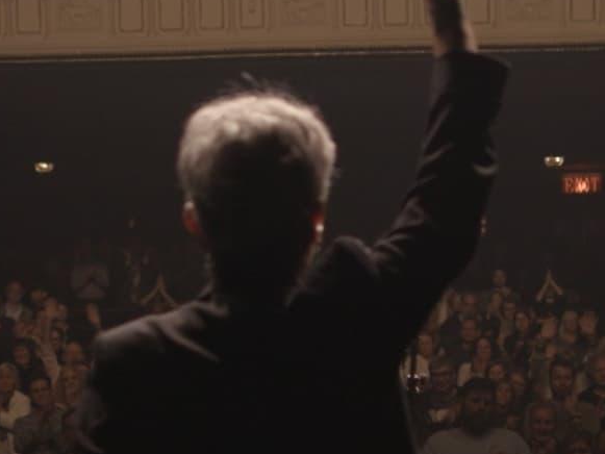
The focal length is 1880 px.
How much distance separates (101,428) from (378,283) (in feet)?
0.98

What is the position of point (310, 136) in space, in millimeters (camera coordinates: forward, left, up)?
(1843, -8, 87)

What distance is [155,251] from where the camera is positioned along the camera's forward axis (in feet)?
36.7

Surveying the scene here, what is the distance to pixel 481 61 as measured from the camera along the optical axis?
75.4 inches

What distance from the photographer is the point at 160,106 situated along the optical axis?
1201 cm

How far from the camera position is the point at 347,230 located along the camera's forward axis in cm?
1193

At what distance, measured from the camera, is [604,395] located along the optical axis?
9079 mm

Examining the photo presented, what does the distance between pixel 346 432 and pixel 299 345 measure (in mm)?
94

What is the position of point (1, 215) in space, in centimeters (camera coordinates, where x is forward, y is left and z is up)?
(1234, 199, 8)

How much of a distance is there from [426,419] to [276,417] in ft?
21.6

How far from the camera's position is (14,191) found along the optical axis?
12576 millimetres

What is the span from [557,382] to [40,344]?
8.80 feet

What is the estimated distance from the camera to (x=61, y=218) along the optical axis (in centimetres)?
1251

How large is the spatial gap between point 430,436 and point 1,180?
5364 mm

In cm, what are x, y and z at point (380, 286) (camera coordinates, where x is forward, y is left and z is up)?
(182, -7, -6)

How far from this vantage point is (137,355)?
69.7 inches

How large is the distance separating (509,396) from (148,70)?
3409 millimetres

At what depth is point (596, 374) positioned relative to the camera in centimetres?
912
